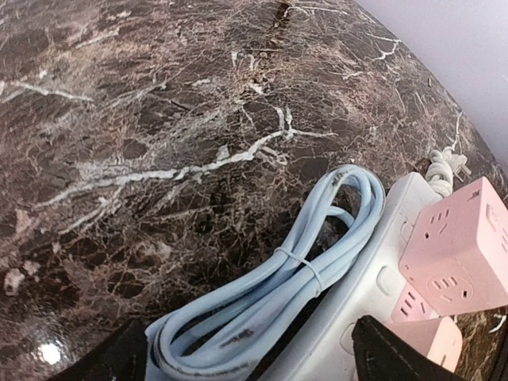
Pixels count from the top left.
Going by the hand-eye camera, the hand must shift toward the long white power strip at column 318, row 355 down.
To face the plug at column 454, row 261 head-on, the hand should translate 4.2 inches right and 0.3 inches up.
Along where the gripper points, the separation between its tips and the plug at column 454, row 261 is 1.0 inches.
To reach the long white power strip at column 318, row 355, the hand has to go right.
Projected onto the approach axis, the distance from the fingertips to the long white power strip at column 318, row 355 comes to 0.3 inches.
